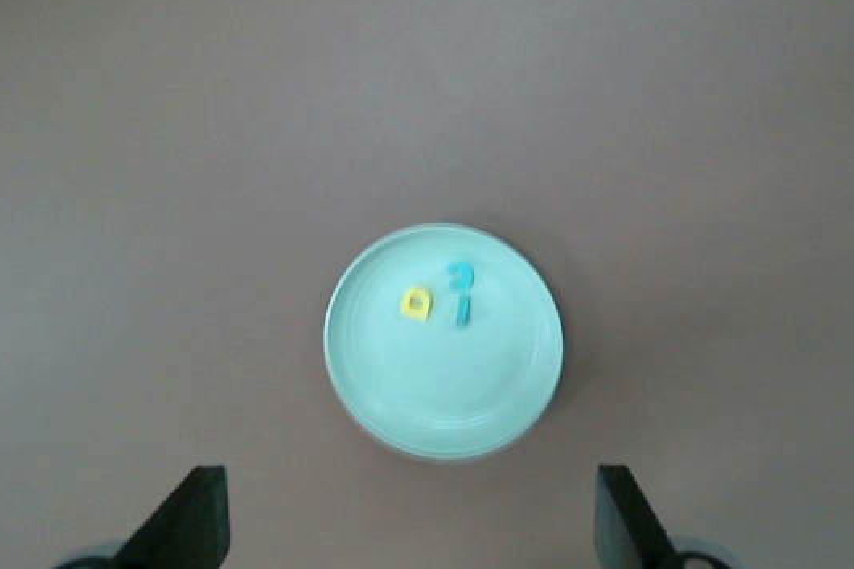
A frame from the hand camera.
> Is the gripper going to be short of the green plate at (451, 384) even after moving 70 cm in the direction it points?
No
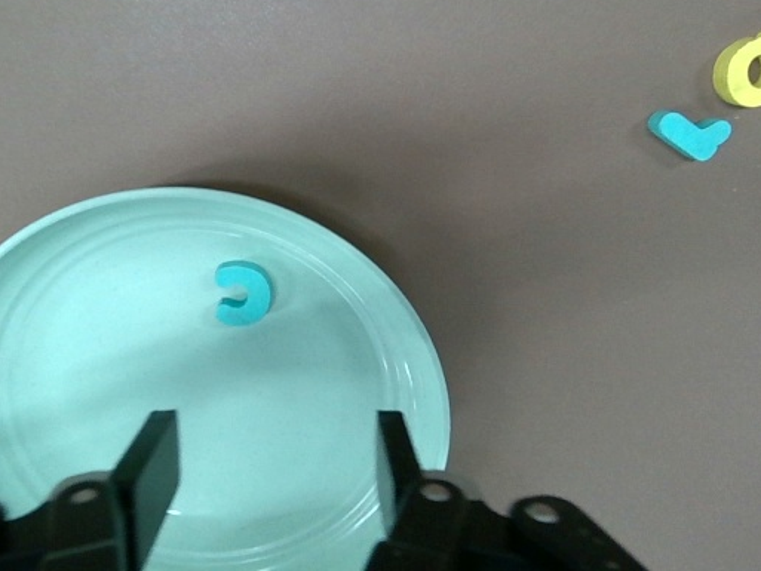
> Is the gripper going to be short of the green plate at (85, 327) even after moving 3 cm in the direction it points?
Yes
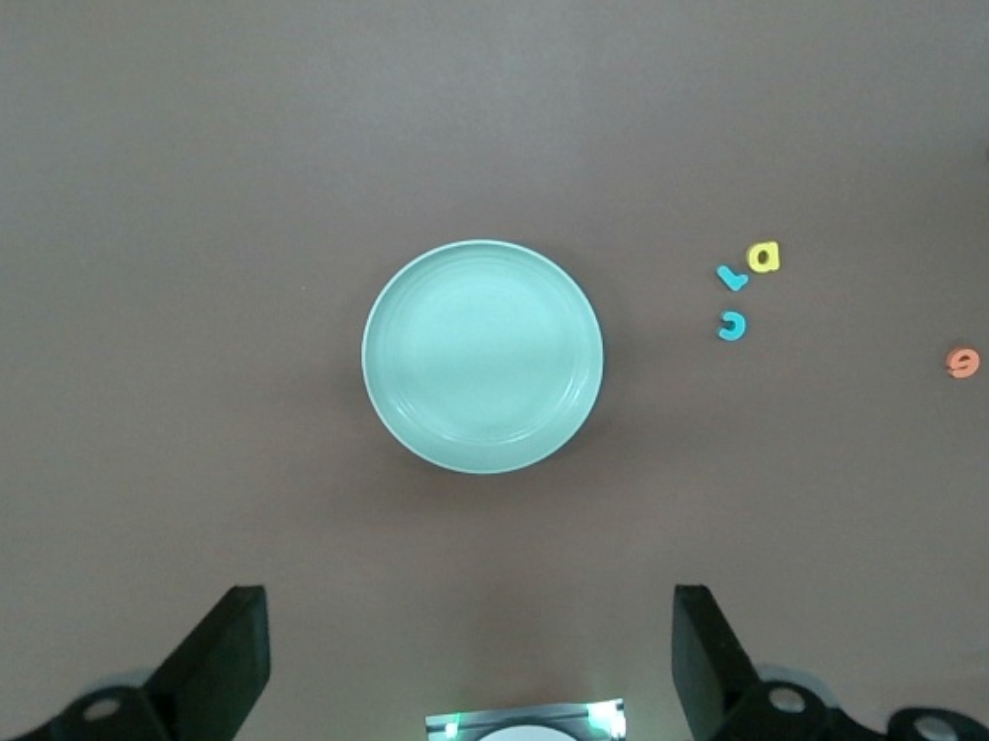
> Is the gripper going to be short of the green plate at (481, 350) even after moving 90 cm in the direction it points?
No
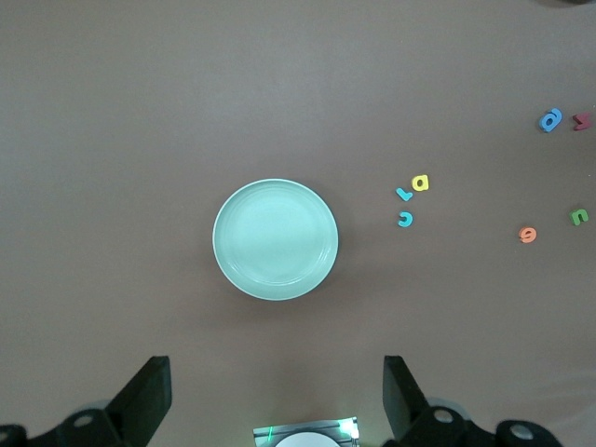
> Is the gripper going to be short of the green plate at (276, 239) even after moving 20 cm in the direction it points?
Yes
